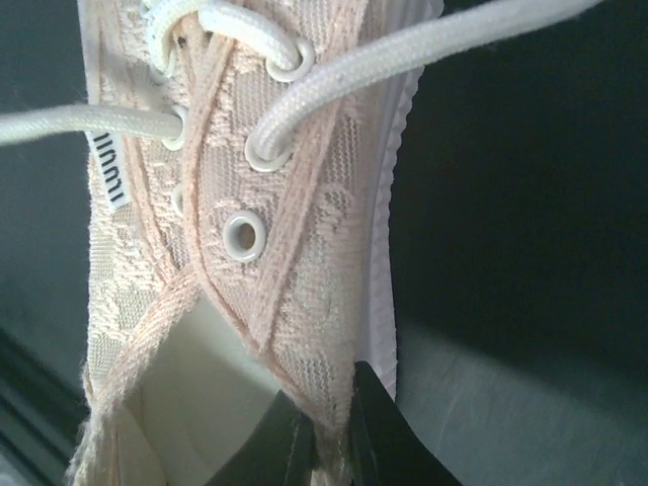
which one closer to camera, pixel x=538, y=405 or pixel x=194, y=131?
Pixel x=194, y=131
From the camera, how far is pixel x=286, y=63 (millimetres)?
65 millimetres
Checking: how far is pixel x=67, y=358 from my camera right now (millimetres)?
221 millimetres
